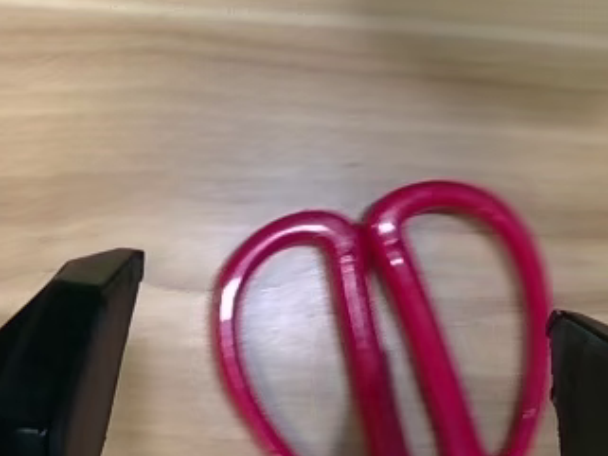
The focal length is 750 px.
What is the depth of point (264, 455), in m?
0.185
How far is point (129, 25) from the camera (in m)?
0.192
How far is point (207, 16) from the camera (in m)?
0.195
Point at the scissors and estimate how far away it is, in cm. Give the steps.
Location: (368, 246)
Edge pixels: (213, 315), (542, 400)
Size in pixels = sqrt((542 - 213)^2 + (400 - 315)^2) = 340 px
True size ≈ 8.7 cm
Distance = focal length * true size / size in pixels = 750 * 8.7 / 340 = 19.2 cm
